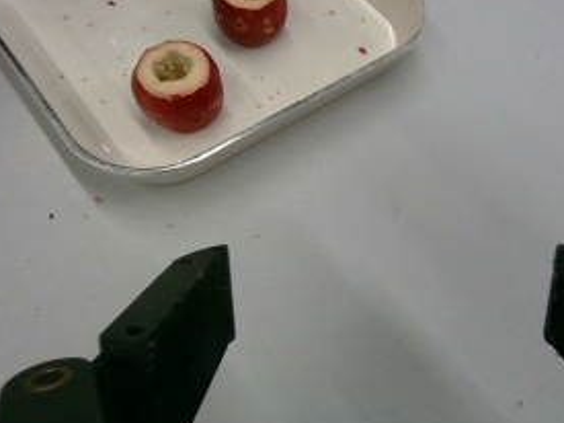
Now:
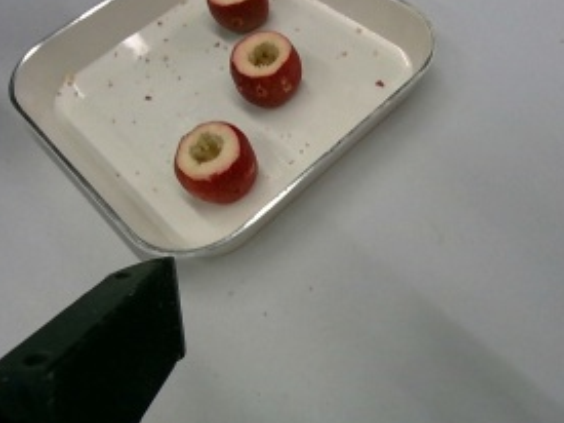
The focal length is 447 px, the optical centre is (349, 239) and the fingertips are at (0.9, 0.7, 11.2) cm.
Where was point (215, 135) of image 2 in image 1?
[184, 56]
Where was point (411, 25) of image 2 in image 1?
[403, 1]
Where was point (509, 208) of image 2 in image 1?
[464, 196]
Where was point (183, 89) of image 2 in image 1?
[153, 4]
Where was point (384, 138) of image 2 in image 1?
[357, 104]
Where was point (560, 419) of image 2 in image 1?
[479, 401]
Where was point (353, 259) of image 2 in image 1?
[306, 216]
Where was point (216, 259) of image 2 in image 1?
[159, 188]
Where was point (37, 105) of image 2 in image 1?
out of view
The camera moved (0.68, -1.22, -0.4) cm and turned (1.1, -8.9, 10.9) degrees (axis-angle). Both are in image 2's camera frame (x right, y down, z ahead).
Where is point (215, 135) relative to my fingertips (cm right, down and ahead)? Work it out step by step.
In image 1: (184, 56)
Lens distortion: small
Without the rotation = (184, 56) rotated by (-1.1, 8.9, -10.9) degrees = (231, 101)
Disparity in y = 101 − 135 = -34 px
Pixels from centre = 101 − 239 = -138 px
Depth = (focal length × move down − pixels from centre × move ahead) / disparity = (447 × (-1.22) − (-138) × (-0.4)) / (-34) = (-545.34 − 55.2) / (-34) = -600.54 / (-34) = 17.7 cm
Right of the camera = (x − centre x) × depth / focal length = (215 − 349) × 17.7 / 447 = -5.3 cm
Down from the camera = (y − centre y) × depth / focal length = (135 − 239) × 17.7 / 447 = -4.1 cm
Offset = (right, down, depth) − fingertips = (-5.3, -4.1, 17.7) − (0.9, 0.7, 11.2) = (-6.2, -4.8, 6.5) cm
Is that point where the fingertips would close? no
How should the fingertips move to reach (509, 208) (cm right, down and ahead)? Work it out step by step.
In image 1: (464, 196)
Lens distortion: small
Without the rotation = (464, 196) rotated by (-1.1, 8.9, -10.9) degrees = (531, 174)
Disparity in y = 174 − 208 = -34 px
Pixels from centre = 174 − 239 = -65 px
Depth = (focal length × move down − pixels from centre × move ahead) / disparity = (447 × (-1.22) − (-65) × (-0.4)) / (-34) = (-545.34 − 26) / (-34) = -571.34 / (-34) = 16.8 cm
Right of the camera = (x − centre x) × depth / focal length = (509 − 349) × 16.8 / 447 = 6.0 cm
Down from the camera = (y − centre y) × depth / focal length = (208 − 239) × 16.8 / 447 = -1.2 cm
Offset = (right, down, depth) − fingertips = (6.0, -1.2, 16.8) − (0.9, 0.7, 11.2) = (5.1, -1.9, 5.6) cm
Is that point where the fingertips would close? no
